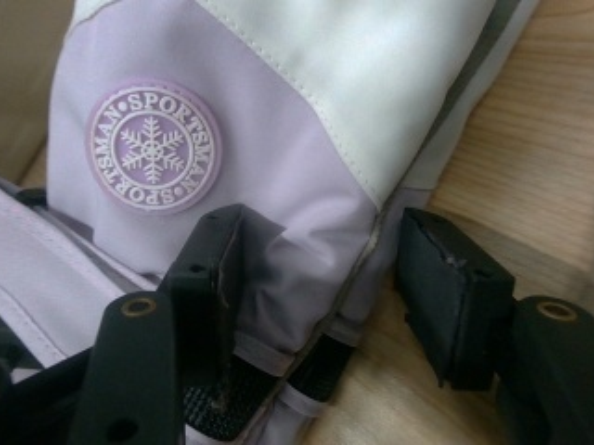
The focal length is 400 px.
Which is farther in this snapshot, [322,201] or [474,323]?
[322,201]

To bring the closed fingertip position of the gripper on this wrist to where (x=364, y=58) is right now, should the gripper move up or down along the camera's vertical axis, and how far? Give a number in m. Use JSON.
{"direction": "up", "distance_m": 0.050}

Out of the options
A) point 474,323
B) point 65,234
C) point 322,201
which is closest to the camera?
point 474,323

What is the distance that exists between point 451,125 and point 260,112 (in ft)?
0.180

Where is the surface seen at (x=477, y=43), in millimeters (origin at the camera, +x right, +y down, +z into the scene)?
(50, -50, 114)

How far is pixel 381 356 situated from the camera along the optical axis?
10.8cm

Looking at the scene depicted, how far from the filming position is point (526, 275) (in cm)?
9.8

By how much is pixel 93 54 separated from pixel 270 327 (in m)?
0.076

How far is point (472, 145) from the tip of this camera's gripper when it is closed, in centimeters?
5.3

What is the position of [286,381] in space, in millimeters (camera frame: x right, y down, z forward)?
(-2, 36, 90)

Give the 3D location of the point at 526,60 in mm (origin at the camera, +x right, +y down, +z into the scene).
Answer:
(64, -45, 114)

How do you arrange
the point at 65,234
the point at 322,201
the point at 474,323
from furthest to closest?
the point at 65,234 → the point at 322,201 → the point at 474,323

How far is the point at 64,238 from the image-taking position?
11.0 cm

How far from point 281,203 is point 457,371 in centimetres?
5.0

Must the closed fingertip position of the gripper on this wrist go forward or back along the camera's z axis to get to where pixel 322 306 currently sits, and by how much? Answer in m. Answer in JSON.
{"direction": "back", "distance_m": 0.022}

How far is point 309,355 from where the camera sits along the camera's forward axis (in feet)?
0.305

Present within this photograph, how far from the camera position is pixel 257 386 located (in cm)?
8.7

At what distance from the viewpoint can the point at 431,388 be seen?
10.0cm

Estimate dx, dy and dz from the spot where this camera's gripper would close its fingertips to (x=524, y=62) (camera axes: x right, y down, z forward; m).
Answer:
(0.059, -0.053, 0.001)

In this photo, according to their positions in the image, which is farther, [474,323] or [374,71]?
[374,71]

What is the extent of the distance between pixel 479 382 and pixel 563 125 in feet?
0.230

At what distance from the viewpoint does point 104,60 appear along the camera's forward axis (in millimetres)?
93

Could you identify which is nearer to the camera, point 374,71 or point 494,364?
point 494,364

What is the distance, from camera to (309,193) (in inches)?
3.64

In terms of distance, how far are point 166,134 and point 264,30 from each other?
0.033m

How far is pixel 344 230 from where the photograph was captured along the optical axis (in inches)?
3.54

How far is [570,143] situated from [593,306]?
0.040 meters
